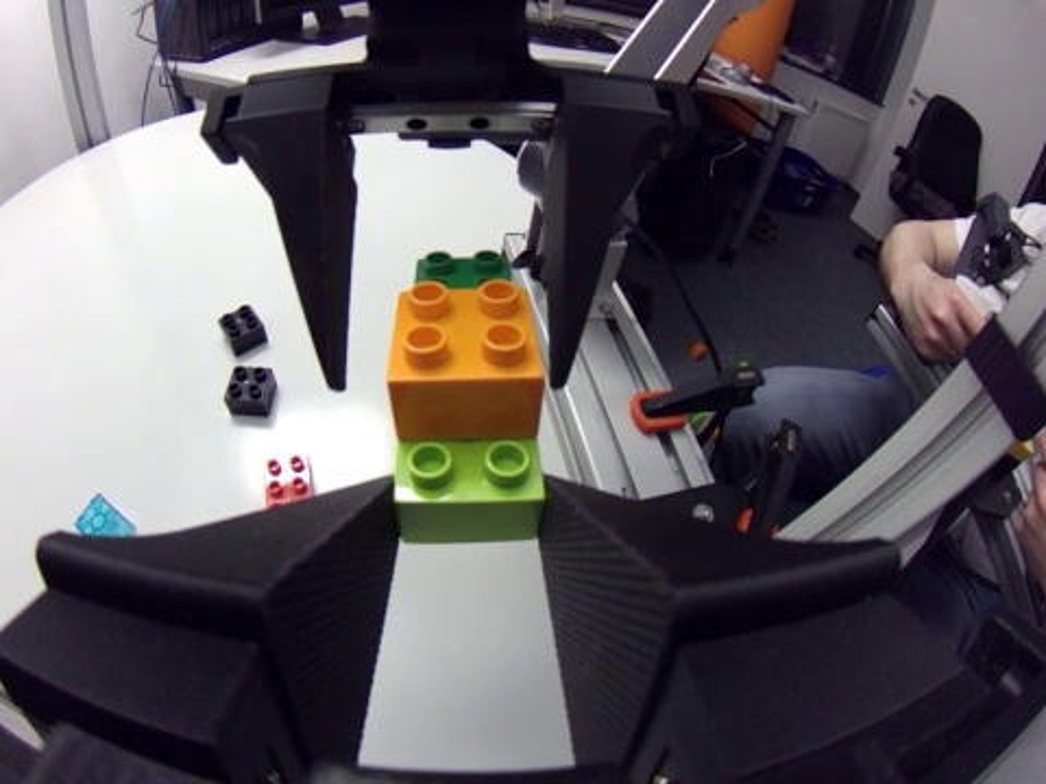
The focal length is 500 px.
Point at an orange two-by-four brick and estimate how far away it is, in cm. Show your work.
Location: (467, 380)
Edges: (388, 362), (538, 357)
Size in pixels = √((538 − 388)² + (362 − 357)²) = 150 px
Physical size ≈ 3.2 cm
Depth = focal length × physical size ÷ size in pixels = 500 × 3.2 ÷ 150 = 10.7 cm
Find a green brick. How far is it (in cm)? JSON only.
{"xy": [471, 488], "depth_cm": 10.4}
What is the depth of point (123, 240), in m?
0.472
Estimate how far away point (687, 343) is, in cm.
143.1
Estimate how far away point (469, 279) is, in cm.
13.9
